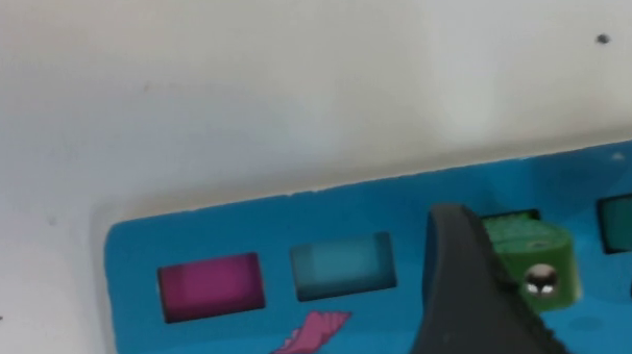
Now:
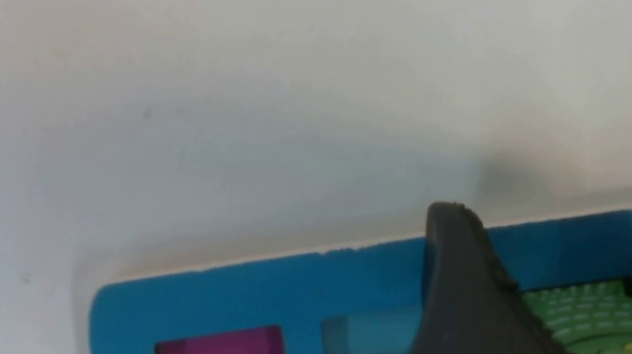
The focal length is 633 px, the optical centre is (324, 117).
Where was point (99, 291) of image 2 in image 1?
[112, 227]
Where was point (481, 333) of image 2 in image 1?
on the gripper
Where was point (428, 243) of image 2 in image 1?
on the gripper
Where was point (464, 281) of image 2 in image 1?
on the gripper
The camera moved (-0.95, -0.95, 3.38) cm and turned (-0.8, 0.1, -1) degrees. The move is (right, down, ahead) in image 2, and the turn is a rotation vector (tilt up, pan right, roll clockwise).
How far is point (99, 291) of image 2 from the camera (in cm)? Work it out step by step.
Same point in image 1: (112, 227)
Lens distortion: small
Without the rotation = (112, 227) rotated by (0.8, -0.1, 1) degrees = (109, 214)
Disparity in y = 214 - 291 = -77 px
Pixels from centre = 214 - 117 = 97 px
Depth = (focal length * move down - pixels from centre * move ahead) / disparity = (633 * (-0.95) - 97 * 3.38) / (-77) = (-601.35 - 327.86) / (-77) = -929.21 / (-77) = 12.1 cm
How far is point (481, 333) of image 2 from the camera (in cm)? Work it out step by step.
Same point in image 1: it moves with the camera, so can't triangulate
Depth ≈ 6.8 cm
